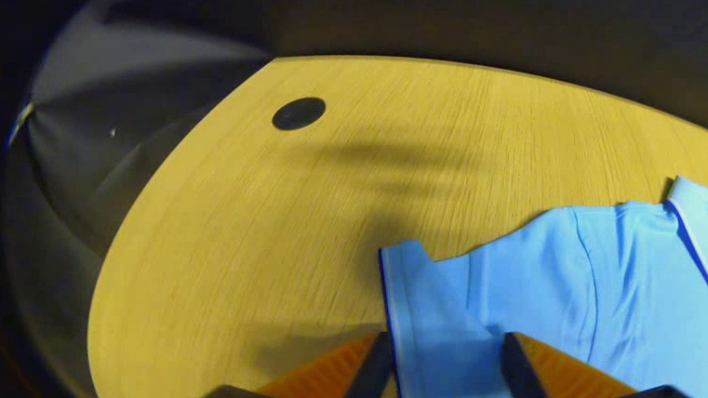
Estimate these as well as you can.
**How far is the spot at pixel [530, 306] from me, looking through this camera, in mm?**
125 millimetres

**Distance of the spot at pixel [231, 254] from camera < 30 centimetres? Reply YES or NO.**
YES

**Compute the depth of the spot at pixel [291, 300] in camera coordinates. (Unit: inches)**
6.5 inches

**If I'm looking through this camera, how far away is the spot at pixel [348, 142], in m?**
0.237 metres

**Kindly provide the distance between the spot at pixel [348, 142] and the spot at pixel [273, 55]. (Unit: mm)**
240 millimetres

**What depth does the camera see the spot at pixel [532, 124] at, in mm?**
212 millimetres

